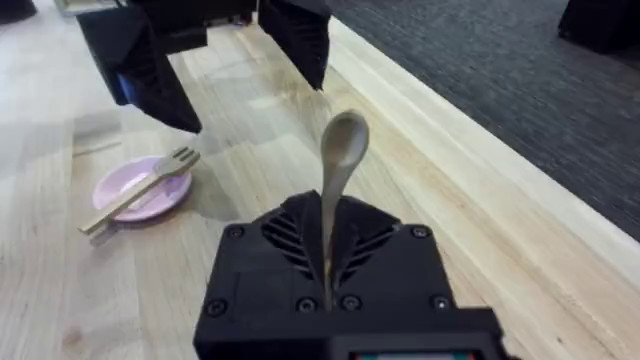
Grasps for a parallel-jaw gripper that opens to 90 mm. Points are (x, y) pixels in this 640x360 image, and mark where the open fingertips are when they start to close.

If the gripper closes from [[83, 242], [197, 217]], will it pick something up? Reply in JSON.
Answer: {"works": false, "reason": "slips"}

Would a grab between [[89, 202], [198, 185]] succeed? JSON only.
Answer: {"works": true}

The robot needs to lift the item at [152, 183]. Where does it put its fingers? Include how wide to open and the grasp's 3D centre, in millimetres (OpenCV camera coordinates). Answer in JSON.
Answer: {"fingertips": [[89, 202], [198, 181]], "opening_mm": 90, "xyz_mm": [-156, 15, 320]}

